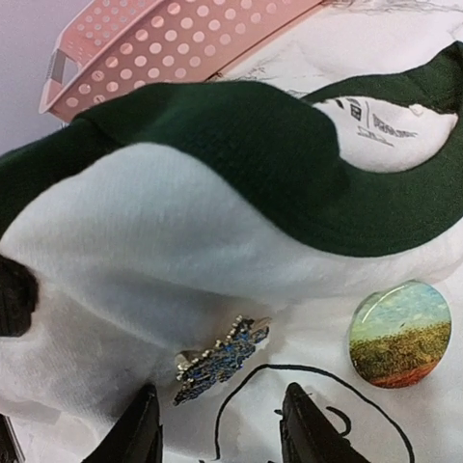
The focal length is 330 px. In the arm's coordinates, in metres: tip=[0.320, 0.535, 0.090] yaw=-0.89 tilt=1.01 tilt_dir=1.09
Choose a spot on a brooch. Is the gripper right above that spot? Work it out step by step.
Brooch: at (209, 367)
Going straight down, the gripper lands at: (288, 390)
Offset right in the picture ≈ -0.003 m
Offset up in the picture ≈ 0.010 m
Picture right, in the arm's axes = (cos(yaw), sin(yaw)) = (cos(-0.89), sin(-0.89)) = (0.629, -0.777)
Picture up, in the arm's axes = (-sin(yaw), cos(yaw)) = (0.777, 0.629)
Move = offset right · picture right + offset up · picture up = -0.003 · (0.629, -0.777) + 0.010 · (0.777, 0.629) = (0.006, 0.009) m
New position = tip + move = (0.320, 0.535) + (0.006, 0.009) = (0.326, 0.544) m
Distance to move = √(0.006² + 0.009²) = 0.011 m
Lined up (within 0.02 m)? 0.011 < 0.02, so yes
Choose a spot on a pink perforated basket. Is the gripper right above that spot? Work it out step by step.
Pink perforated basket: at (123, 43)
Going straight down, the gripper lands at: (288, 390)
Offset right in the picture ≈ -0.061 m
Offset up in the picture ≈ 0.215 m
Picture right, in the arm's axes = (cos(yaw), sin(yaw)) = (cos(-0.89), sin(-0.89)) = (0.629, -0.777)
Picture up, in the arm's axes = (-sin(yaw), cos(yaw)) = (0.777, 0.629)
Move = offset right · picture right + offset up · picture up = -0.061 · (0.629, -0.777) + 0.215 · (0.777, 0.629) = (0.129, 0.183) m
New position = tip + move = (0.320, 0.535) + (0.129, 0.183) = (0.449, 0.718) m
Distance to move = √(0.129² + 0.183²) = 0.224 m
Lined up (within 0.02 m)? 0.224 ≥ 0.02, so no
